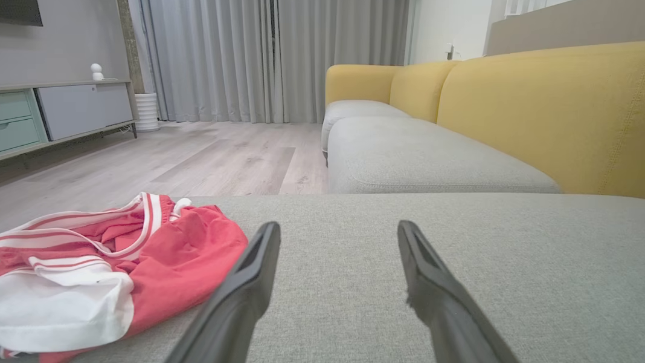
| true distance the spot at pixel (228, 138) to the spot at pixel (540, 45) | 7.8 feet |
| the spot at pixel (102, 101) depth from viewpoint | 7.6 feet |
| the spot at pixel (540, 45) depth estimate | 4.3 feet |
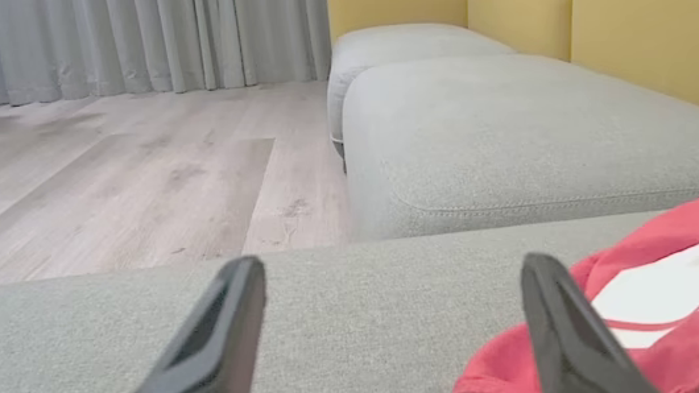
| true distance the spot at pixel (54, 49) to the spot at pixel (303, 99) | 5.0 feet |
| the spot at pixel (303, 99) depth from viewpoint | 10.6 feet |
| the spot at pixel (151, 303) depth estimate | 1.4 feet |
